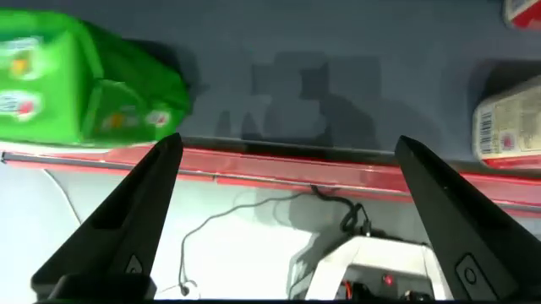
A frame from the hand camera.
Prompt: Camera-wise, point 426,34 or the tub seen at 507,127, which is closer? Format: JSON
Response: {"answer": "tub seen at 507,127"}

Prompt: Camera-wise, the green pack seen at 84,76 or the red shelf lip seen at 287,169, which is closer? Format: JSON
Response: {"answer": "green pack"}

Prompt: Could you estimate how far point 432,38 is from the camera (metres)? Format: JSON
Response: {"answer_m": 0.221}

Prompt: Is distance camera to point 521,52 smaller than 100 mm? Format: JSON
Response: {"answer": false}

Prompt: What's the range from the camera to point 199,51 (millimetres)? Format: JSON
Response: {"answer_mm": 234}

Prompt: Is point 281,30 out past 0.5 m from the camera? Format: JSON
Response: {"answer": false}

